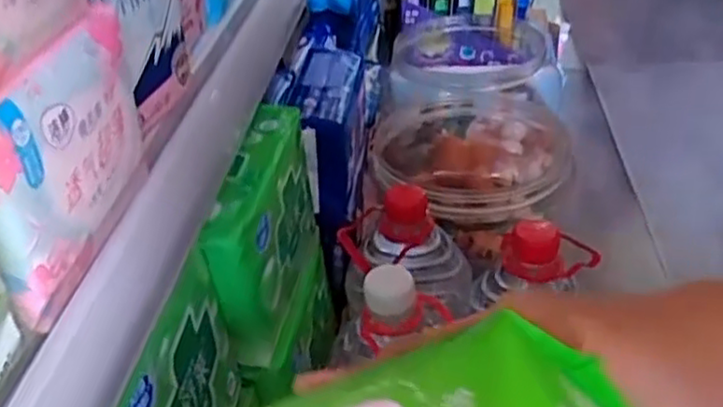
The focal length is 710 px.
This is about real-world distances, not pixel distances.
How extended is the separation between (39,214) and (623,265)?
88.0 centimetres

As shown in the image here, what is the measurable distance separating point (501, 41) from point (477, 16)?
4.6 centimetres

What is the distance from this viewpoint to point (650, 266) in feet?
3.240

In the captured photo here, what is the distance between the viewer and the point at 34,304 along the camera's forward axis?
0.840 feet

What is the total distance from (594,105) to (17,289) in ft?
3.924

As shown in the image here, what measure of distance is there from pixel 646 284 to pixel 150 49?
83.0 cm

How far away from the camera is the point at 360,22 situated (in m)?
0.875

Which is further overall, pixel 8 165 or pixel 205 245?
pixel 205 245

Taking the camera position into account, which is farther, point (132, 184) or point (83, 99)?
point (132, 184)

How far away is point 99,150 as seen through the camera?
0.942 feet

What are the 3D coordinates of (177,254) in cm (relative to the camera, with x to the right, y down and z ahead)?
(-9.6, 2.7, 36.8)

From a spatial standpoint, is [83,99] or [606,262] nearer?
[83,99]

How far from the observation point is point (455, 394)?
5.35 inches

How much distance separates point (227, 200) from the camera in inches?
17.26

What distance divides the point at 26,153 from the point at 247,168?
23.5cm

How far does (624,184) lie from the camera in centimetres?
107.4

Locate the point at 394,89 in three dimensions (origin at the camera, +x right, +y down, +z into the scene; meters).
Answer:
(0.042, -0.144, 0.888)

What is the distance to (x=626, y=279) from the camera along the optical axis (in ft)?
3.235

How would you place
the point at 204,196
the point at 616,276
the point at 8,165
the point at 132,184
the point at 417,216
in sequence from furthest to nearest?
the point at 616,276
the point at 417,216
the point at 204,196
the point at 132,184
the point at 8,165

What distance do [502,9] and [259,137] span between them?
58.4cm

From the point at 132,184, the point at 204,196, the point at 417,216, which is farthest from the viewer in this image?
the point at 417,216

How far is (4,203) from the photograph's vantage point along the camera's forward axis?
0.756ft

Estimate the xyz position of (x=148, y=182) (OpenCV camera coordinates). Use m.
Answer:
(-0.106, -0.010, 0.352)
